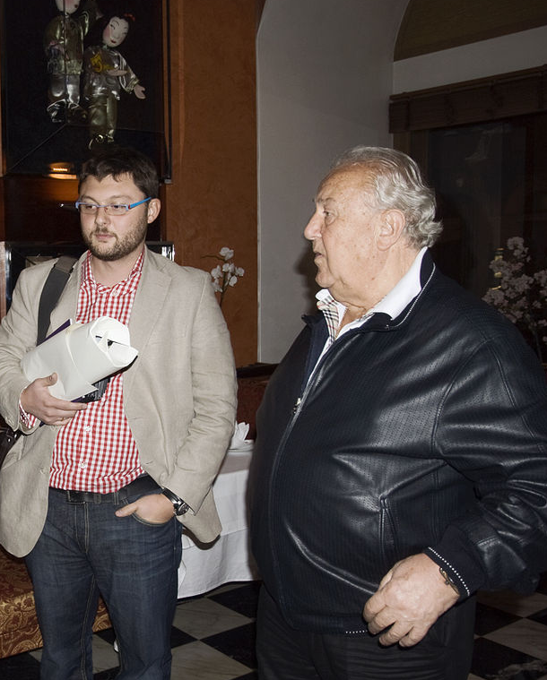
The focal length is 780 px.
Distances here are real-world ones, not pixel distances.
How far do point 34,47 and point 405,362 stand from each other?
3.59 metres

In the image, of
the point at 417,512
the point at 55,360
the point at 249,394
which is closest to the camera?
the point at 417,512

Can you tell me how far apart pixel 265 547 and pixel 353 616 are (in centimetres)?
23

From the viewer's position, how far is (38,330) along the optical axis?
218 cm

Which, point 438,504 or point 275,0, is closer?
point 438,504

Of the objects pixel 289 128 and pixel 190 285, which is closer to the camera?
pixel 190 285

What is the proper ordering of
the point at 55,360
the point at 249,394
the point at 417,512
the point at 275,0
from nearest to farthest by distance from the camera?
the point at 417,512
the point at 55,360
the point at 249,394
the point at 275,0

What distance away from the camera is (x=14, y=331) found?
2.22 metres

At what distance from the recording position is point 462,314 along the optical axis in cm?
140

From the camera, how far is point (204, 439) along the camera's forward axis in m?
2.09

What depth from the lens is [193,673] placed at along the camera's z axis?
2.99 metres

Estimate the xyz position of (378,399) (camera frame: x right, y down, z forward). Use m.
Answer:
(0.19, 0.11, 1.40)

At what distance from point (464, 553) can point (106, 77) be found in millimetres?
3945

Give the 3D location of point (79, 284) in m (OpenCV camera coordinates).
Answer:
(-0.54, -0.15, 2.19)

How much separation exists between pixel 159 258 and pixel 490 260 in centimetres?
419

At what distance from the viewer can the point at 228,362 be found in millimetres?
2168

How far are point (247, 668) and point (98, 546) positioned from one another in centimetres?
128

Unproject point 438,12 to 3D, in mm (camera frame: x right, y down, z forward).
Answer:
(1256, -2484, 5972)

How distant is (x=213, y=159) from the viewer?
5.25 m

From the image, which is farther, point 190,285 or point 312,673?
point 190,285

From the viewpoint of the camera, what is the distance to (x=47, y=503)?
2.03m

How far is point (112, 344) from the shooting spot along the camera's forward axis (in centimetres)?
179

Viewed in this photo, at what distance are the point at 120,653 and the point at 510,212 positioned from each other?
4.62 metres
